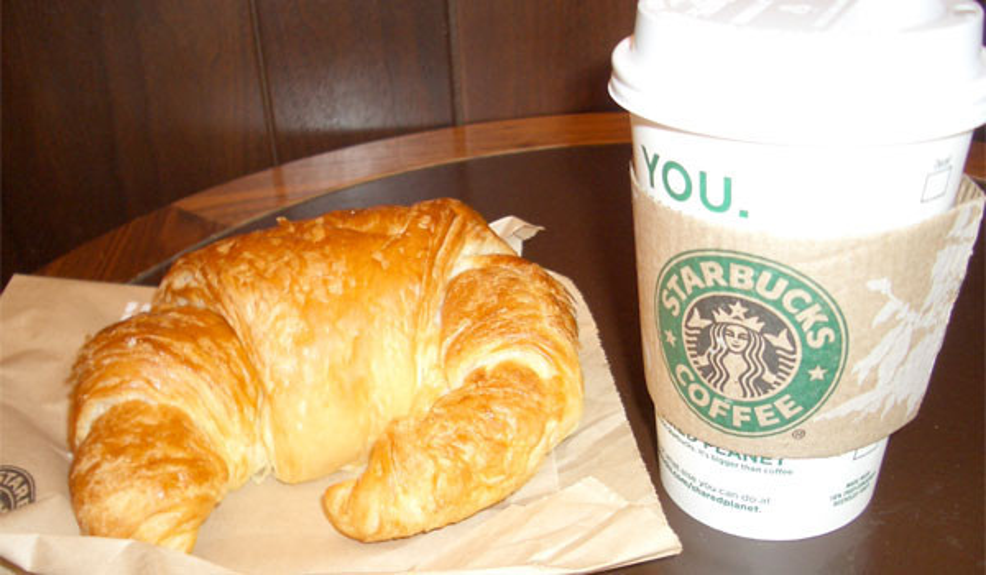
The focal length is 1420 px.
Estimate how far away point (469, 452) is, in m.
0.398
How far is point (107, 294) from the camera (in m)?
0.507
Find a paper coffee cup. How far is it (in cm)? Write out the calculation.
Location: (766, 487)
Edge pixels: (661, 477), (871, 496)
Size in the image = √((871 - 661)² + (496 - 477)²) = 211 px
Actual size ≈ 5.8 cm
Depth = focal length × actual size / size in the image = 1420 × 5.8 / 211 = 39.0 cm
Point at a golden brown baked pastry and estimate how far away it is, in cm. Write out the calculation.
Location: (331, 377)
Edge pixels: (69, 426), (572, 327)
Size in the image = √((572 - 69)² + (426 - 327)²) = 513 px
Actual size ≈ 15.3 cm
Depth = focal length × actual size / size in the image = 1420 × 15.3 / 513 = 42.4 cm
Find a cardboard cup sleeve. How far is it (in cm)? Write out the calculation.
Location: (794, 327)
Edge pixels: (643, 340), (949, 311)
Size in the image = √((949 - 643)² + (340 - 311)²) = 307 px
Actual size ≈ 7.7 cm
Depth = focal length × actual size / size in the image = 1420 × 7.7 / 307 = 35.6 cm
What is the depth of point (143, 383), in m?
0.413
